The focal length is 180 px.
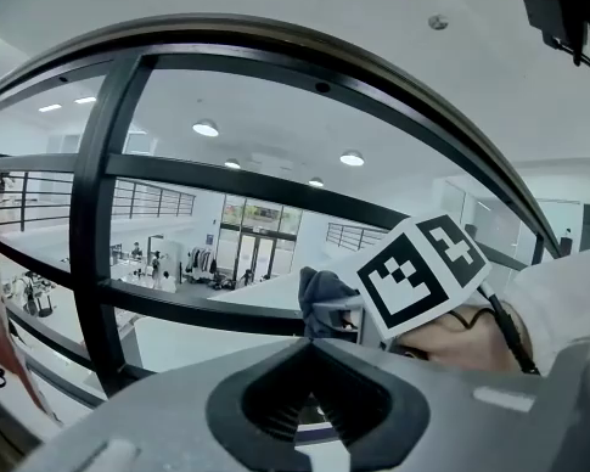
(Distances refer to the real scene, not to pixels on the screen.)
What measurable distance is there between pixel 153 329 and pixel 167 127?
4836 mm

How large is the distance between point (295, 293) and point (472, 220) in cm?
465.2

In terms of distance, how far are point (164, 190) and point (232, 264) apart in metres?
4.23

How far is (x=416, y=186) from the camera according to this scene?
134.86 inches

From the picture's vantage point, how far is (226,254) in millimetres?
7970

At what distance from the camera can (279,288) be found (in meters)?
1.82

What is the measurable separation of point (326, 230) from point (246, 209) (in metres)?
3.69

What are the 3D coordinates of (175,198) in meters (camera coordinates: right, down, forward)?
(-4.118, -1.324, 5.835)

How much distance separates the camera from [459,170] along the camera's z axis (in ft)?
7.65

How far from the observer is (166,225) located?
194.92 inches

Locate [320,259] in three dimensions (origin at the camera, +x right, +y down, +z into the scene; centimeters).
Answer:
(118.4, 109.9, 842.6)

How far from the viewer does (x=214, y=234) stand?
25.099 feet

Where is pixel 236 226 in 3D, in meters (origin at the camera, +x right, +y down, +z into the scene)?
(-2.545, -0.415, 7.927)

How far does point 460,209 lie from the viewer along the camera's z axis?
11.019 ft

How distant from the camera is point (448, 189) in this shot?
327.4 cm

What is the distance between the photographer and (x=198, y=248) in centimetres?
737.8
